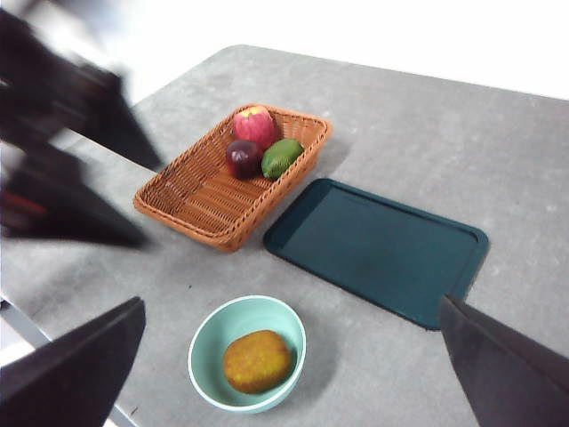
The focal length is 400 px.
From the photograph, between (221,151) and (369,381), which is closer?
(369,381)

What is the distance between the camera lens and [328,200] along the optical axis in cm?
60.5

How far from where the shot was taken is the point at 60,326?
1.706 feet

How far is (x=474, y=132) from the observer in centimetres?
67.0

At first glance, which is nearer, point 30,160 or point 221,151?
point 30,160

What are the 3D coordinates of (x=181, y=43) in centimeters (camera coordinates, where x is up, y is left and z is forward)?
(48.9, 31.7, 116.3)

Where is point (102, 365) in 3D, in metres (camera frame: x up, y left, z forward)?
(-0.038, 0.047, 0.099)

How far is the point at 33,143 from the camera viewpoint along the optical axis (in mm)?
233

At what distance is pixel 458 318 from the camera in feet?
0.35

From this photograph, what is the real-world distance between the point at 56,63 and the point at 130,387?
14.00 inches

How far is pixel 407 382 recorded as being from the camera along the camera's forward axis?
412mm

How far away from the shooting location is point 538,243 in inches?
19.86

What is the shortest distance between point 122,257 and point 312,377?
33.1 centimetres

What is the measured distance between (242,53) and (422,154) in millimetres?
581

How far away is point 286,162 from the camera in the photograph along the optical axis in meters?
0.60

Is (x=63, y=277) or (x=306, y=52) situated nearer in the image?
(x=63, y=277)

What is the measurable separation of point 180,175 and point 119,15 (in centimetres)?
89.0

